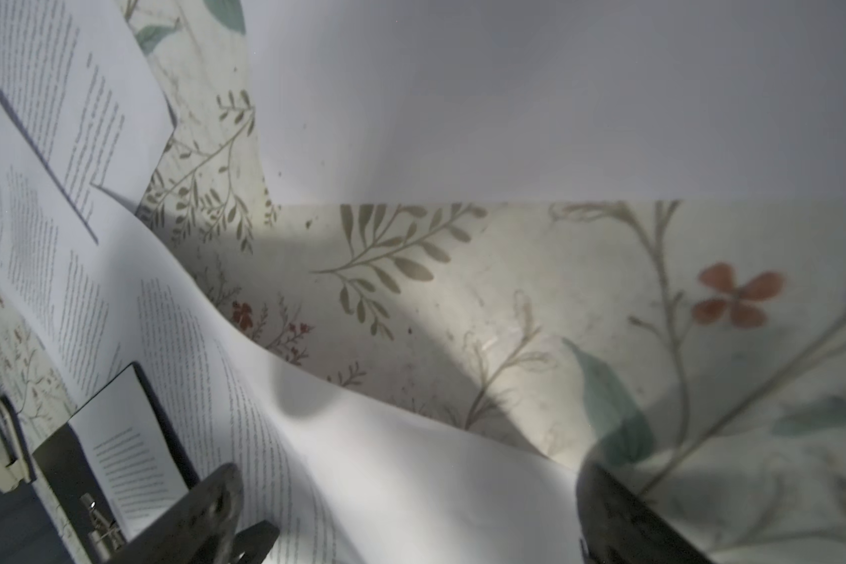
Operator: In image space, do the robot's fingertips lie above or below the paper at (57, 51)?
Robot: below
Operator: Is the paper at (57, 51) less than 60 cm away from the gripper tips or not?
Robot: yes
